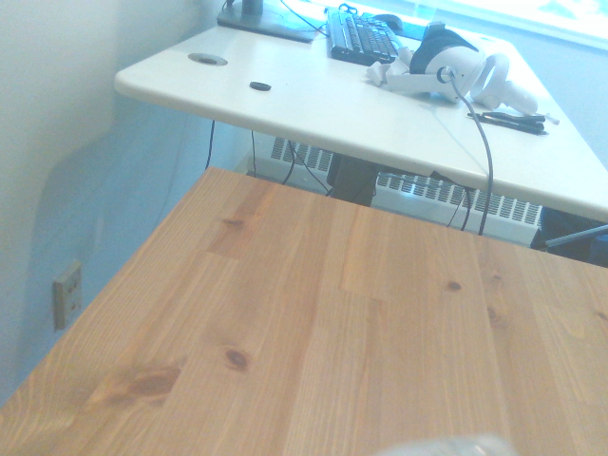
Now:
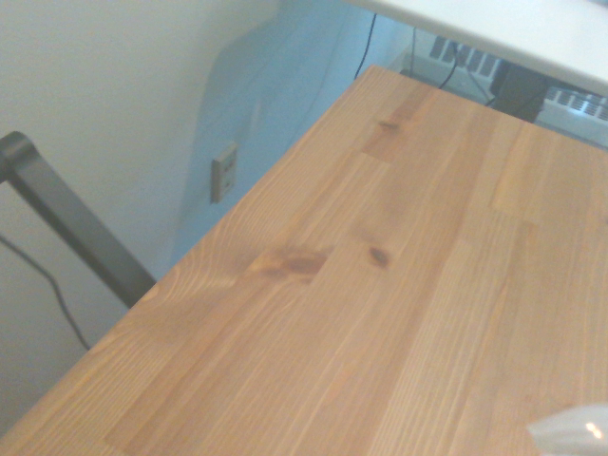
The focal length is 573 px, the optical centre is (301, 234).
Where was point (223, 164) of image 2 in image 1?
[66, 285]
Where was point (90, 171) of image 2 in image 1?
out of view
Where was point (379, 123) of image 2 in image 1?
[223, 221]
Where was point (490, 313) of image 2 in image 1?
[356, 398]
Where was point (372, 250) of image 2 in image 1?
[229, 353]
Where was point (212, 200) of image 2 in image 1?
[56, 327]
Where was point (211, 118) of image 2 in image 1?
[47, 237]
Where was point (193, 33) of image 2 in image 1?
[16, 153]
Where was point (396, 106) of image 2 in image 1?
[238, 204]
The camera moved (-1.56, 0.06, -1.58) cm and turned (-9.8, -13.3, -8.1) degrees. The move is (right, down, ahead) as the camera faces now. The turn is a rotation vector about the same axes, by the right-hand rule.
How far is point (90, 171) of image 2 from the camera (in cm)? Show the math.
Match in image 1: out of view, so can't triangulate
Depth by eye ≈ 80.9 cm
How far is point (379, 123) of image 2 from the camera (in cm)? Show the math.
Match in image 1: (223, 221)
Lens distortion: small
Without the rotation = (223, 221) rotated by (9.8, 13.3, 8.1) degrees = (366, 120)
Disparity in x = 366 - 379 = -13 px
Pixels from centre = 366 - 301 = 65 px
Depth = (focal length · move right - pixels from centre · move ahead) / disparity = (573 · (-1.56) - 65 · (-1.58)) / (-13) = (-893.88 - (-102.7)) / (-13) = -791.18 / (-13) = 60.9 cm
